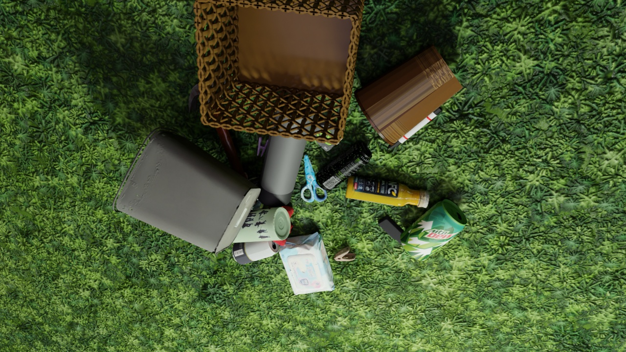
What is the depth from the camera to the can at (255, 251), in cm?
117.7
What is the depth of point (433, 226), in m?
1.01
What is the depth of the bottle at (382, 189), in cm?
103.1
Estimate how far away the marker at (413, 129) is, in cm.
95.5
